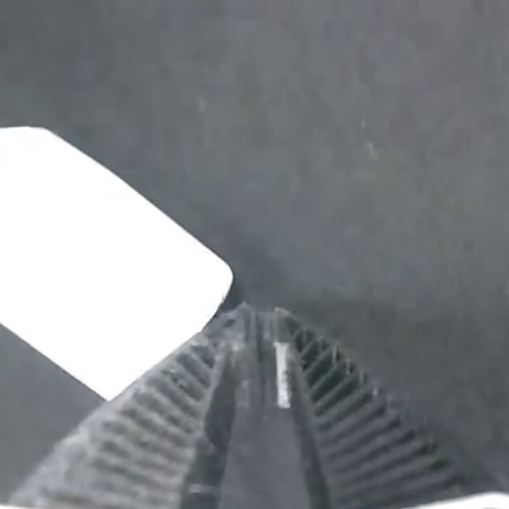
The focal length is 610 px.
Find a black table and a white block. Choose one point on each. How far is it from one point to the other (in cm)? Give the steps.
Black table: pixel (486, 134), depth ≈ 11.7 cm
White block: pixel (69, 257), depth ≈ 11.7 cm
Offset in the image plane ≈ 8.3 cm
Depth offset = 11.7 - 11.7 = 0.0 cm
Distance = √(offset in the image plane² + depth offset²) = √(8.3² + 0.0²) = 8.3 cm
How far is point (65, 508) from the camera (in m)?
0.079
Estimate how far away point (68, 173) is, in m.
0.116
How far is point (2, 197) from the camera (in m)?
0.115
